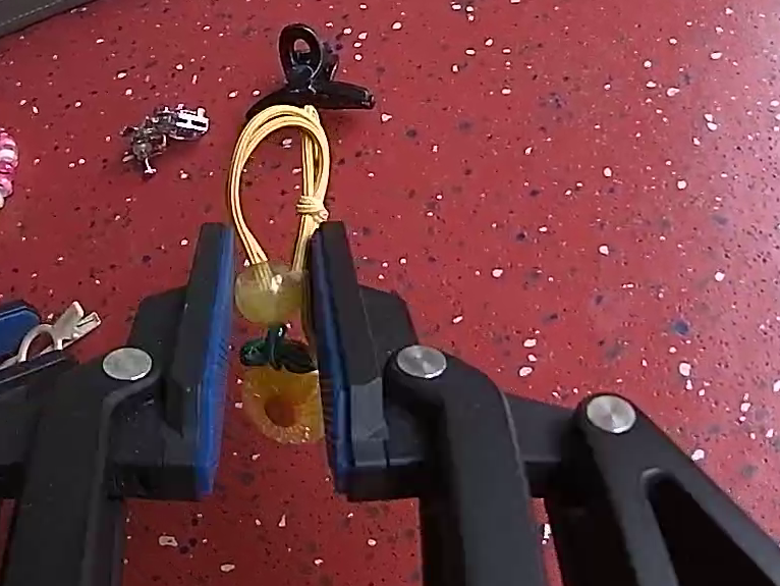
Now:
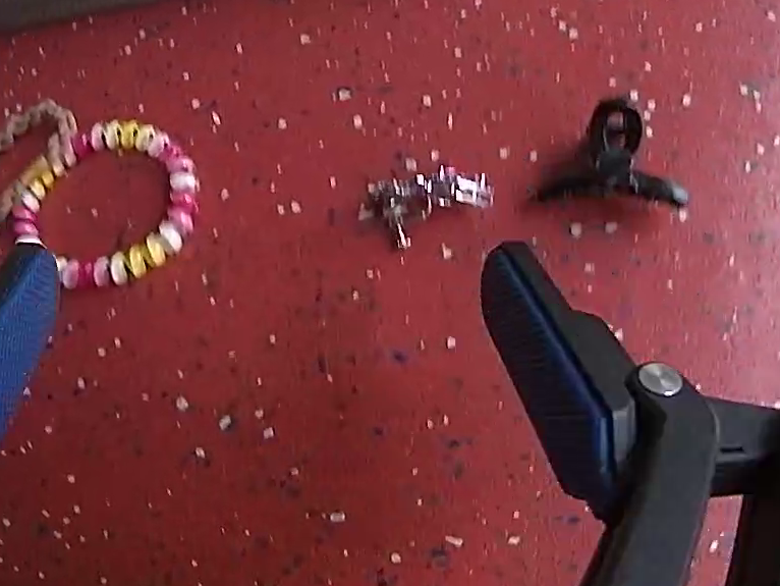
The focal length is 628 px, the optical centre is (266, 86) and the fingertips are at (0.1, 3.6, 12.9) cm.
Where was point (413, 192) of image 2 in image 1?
[151, 131]
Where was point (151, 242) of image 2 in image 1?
out of view
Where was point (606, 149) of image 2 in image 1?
[293, 69]
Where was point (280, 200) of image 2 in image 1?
[72, 158]
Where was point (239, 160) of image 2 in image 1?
[47, 135]
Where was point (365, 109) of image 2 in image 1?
[134, 82]
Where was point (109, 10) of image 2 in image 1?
out of view
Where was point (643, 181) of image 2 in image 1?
[327, 89]
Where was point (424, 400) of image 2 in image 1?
[162, 288]
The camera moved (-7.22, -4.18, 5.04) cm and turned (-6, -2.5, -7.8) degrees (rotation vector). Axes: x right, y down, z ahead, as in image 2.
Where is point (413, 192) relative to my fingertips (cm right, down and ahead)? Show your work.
Same point in image 1: (151, 131)
Lens distortion: small
Without the rotation = (151, 131) rotated by (6, 2.5, 7.8) degrees = (179, 51)
Disparity in x = 179 − 413 = -234 px
Pixels from centre = 179 − 266 = -87 px
Depth = (focal length × move right − pixels from centre × move ahead) / disparity = (628 × (-7.22) − (-87) × 5.04) / (-234) = (-4534.16 − (-438.48)) / (-234) = -4095.68 / (-234) = 17.5 cm
Right of the camera = (x − centre x) × depth / focal length = (413 − 266) × 17.5 / 628 = 4.1 cm
Down from the camera = (y − centre y) × depth / focal length = (192 − 86) × 17.5 / 628 = 3.0 cm
From the fingertips = (right, down, depth) − fingertips = (4.1, 3.0, 17.5) − (0.1, 3.6, 12.9) = (4.0, -0.6, 4.6) cm
Would the fingertips close on that exact spot? no
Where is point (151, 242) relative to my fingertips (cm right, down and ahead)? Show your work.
Same point in image 1: out of view, so can't triangulate
Depth by eye ≈ 18.6 cm
Right of the camera ≈ -3.5 cm
Down from the camera ≈ 4.8 cm
From the fingertips = (right, down, depth) − fingertips = (-3.5, 4.8, 18.6) − (0.1, 3.6, 12.9) = (-3.6, 1.2, 5.7) cm
Would the fingertips close on that exact spot? no
